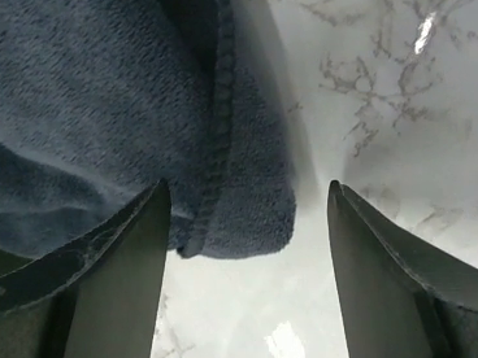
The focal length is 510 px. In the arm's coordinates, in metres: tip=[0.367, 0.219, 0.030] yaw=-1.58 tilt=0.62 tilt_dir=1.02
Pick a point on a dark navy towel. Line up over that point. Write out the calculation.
Dark navy towel: pixel (40, 61)
Where the gripper would land: (247, 195)
Error right in the picture ≈ -0.052 m
Error up in the picture ≈ 0.040 m
Picture right, in the arm's axes = (cos(yaw), sin(yaw)) = (cos(-1.58), sin(-1.58)) = (-0.009, -1.000)
Picture up, in the arm's axes = (-sin(yaw), cos(yaw)) = (1.000, -0.009)
Move = error right × picture right + error up × picture up = -0.052 × (-0.009, -1.000) + 0.040 × (1.000, -0.009) = (0.040, 0.052) m
Goal = tip + move = (0.367, 0.219) + (0.040, 0.052) = (0.407, 0.271) m
Length of the move = √(0.040² + 0.052²) = 0.066 m
Lined up before the move (within 0.02 m)? 0.066 ≥ 0.02, so no
